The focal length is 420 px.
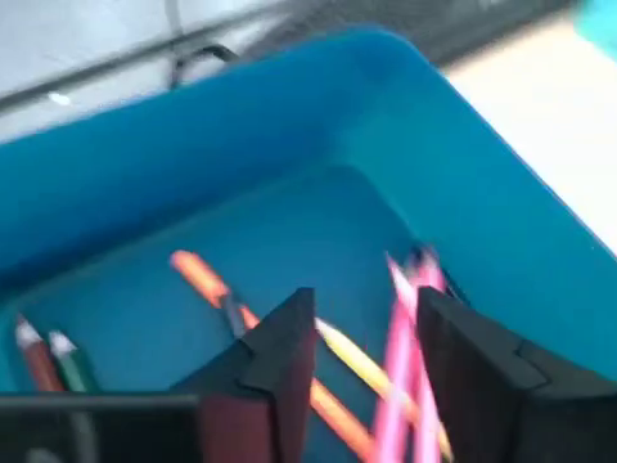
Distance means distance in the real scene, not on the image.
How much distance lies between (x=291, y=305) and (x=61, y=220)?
0.10 meters

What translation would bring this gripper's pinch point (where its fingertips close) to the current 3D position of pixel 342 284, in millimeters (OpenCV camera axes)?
(-2, 2, 62)

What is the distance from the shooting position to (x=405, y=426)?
14.2cm

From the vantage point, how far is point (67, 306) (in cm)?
16.1

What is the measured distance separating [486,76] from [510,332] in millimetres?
217

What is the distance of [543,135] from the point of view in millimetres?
227

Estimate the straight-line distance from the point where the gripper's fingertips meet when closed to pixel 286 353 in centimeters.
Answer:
4.3

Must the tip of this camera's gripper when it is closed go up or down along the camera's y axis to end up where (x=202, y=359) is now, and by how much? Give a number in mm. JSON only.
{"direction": "down", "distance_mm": 27}

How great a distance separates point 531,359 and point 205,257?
135mm

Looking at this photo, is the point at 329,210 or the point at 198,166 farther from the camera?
the point at 329,210

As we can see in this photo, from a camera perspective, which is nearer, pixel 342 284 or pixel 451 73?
pixel 342 284

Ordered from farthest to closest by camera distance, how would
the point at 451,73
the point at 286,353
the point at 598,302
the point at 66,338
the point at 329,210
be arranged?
the point at 451,73 > the point at 329,210 > the point at 66,338 > the point at 598,302 > the point at 286,353

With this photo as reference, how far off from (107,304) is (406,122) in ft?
0.45

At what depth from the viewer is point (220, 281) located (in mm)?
168

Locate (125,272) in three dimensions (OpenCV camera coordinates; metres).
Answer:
(-0.073, 0.016, 0.169)

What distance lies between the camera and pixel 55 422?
3.6 centimetres

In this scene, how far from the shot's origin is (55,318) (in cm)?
15.9

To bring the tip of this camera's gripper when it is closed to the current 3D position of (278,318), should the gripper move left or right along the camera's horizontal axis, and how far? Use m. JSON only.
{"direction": "left", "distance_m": 0.022}

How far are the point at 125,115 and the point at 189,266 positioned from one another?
63 millimetres

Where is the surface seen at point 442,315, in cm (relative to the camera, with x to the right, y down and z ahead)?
(2.8, 1.8, 8.6)

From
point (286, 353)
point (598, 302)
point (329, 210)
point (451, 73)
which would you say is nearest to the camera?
point (286, 353)

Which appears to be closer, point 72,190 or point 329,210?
point 72,190

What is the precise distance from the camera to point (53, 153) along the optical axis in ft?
0.42

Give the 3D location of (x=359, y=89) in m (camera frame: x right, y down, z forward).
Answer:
(0.021, -0.059, 0.174)

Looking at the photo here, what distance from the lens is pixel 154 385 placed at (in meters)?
0.15

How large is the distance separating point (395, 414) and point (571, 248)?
79 mm

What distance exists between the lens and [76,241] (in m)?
0.16
